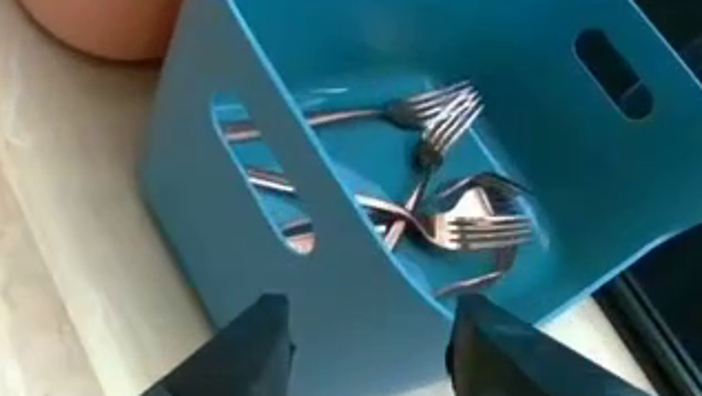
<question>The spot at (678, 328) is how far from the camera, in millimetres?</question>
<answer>1450 millimeters.</answer>
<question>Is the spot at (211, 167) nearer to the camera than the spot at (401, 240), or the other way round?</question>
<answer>The spot at (211, 167).</answer>
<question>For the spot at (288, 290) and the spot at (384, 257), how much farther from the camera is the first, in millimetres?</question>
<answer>40 millimeters.</answer>
